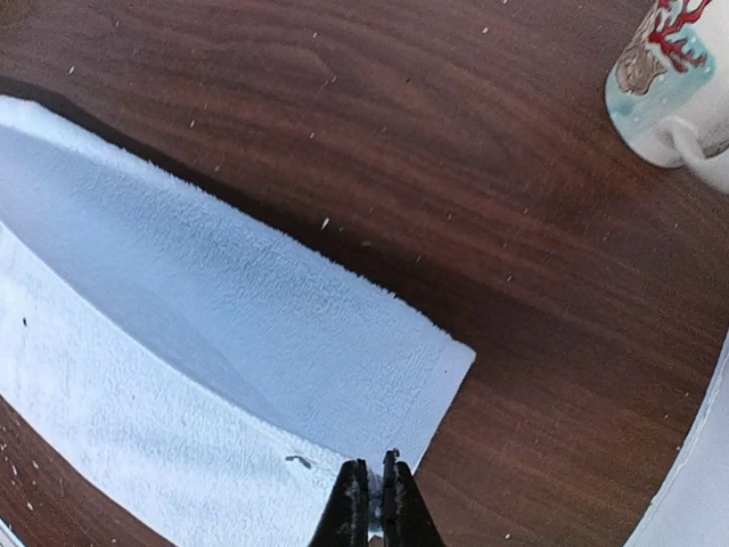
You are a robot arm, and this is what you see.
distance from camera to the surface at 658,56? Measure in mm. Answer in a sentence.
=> From the lens, the surface at 658,56 is about 121 mm away.
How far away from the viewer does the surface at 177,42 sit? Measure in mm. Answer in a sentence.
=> In this image, the depth of the surface at 177,42 is roughly 212 mm.
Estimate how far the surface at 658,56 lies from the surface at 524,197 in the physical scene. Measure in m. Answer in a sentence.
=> In the real scene, the surface at 524,197 and the surface at 658,56 are separated by 0.101 m, point to point.
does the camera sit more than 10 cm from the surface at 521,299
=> Yes.
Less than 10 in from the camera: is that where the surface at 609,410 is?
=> Yes.
